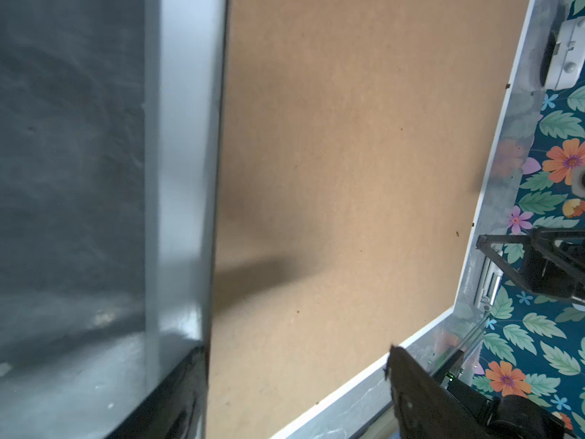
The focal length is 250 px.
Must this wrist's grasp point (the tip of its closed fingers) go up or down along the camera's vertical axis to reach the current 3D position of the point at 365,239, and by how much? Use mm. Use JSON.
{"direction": "up", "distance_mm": 40}

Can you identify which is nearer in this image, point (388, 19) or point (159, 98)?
point (159, 98)

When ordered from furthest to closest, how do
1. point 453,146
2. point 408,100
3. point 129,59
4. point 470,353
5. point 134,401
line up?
point 470,353, point 453,146, point 408,100, point 134,401, point 129,59

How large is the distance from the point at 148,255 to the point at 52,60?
0.209ft

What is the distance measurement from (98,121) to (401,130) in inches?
5.87

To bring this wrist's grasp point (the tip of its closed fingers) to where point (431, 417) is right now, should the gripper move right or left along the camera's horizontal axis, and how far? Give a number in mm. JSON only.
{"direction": "right", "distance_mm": 34}

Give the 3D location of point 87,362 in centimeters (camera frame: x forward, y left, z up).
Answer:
(9.5, 7.8, -5.1)

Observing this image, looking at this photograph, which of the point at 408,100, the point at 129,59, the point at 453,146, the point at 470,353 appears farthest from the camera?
the point at 470,353

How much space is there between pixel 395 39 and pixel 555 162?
644mm

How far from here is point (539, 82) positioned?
1.391ft

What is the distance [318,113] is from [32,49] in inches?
3.63

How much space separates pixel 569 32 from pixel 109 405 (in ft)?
2.225

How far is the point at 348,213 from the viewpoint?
135 millimetres

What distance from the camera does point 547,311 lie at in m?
0.531

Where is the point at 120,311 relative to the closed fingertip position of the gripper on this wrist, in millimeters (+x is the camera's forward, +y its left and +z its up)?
(5, 71, 18)

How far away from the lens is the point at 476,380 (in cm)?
65.3

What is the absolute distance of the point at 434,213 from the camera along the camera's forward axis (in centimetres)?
21.2

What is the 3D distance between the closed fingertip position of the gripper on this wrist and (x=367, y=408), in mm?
222

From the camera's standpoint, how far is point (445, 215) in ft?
0.762

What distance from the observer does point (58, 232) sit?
3.26 inches

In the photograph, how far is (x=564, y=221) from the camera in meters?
0.507

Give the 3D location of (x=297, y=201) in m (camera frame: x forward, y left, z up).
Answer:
(0.115, -0.002, 0.008)

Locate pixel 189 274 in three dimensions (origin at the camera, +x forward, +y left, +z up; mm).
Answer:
(112, 46, -23)

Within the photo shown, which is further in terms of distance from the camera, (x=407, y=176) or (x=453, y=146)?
(x=453, y=146)

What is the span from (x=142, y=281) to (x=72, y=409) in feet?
0.166

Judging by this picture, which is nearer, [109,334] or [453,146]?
[109,334]

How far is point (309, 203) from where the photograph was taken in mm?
119
